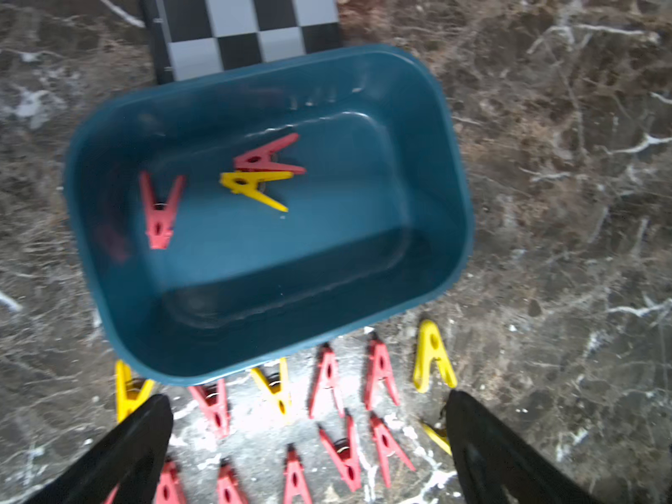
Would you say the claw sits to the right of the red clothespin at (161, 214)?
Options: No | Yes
Yes
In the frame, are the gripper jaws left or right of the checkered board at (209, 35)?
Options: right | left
right
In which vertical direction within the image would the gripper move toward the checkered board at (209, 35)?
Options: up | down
up
